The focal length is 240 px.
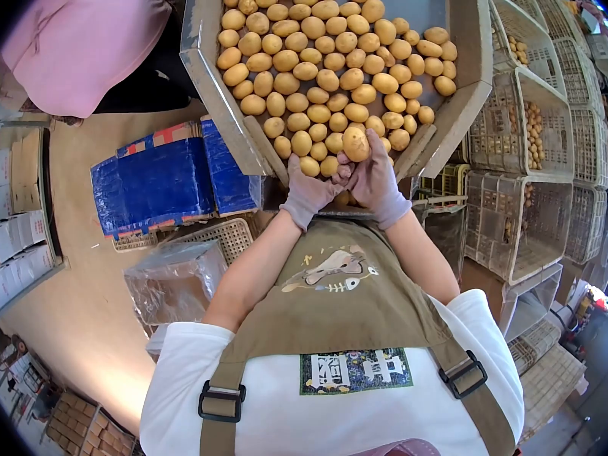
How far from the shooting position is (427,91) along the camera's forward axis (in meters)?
0.41

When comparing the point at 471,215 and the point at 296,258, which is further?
the point at 471,215

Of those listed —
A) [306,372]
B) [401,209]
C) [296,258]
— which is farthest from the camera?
[296,258]

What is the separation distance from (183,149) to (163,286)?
608 millimetres

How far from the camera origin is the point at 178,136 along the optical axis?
81.6 centimetres

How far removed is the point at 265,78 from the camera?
37.4cm

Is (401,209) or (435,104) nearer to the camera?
(401,209)

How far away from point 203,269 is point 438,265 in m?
0.73

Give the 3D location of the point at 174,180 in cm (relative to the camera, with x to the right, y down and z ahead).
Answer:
(-55.0, -20.0, 87.1)

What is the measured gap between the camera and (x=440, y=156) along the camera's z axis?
38.1cm

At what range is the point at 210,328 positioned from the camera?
253mm

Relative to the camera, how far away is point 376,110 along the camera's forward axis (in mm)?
445

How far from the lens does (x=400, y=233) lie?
1.146 feet

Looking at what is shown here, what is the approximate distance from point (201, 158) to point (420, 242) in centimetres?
87.7

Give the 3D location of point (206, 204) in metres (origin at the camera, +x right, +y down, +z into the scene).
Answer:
(-0.406, -0.097, 0.923)

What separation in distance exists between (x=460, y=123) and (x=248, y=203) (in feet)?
2.35

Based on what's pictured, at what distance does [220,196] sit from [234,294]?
604 mm

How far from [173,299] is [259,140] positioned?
0.80 meters

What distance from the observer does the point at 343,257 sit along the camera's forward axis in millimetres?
339

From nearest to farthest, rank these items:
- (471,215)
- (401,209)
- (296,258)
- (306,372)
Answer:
1. (306,372)
2. (401,209)
3. (296,258)
4. (471,215)

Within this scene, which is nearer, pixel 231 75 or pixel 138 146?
pixel 231 75

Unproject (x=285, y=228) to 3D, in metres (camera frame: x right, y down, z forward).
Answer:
(-0.032, 0.001, 0.400)

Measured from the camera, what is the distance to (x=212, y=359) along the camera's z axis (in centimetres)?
20.5
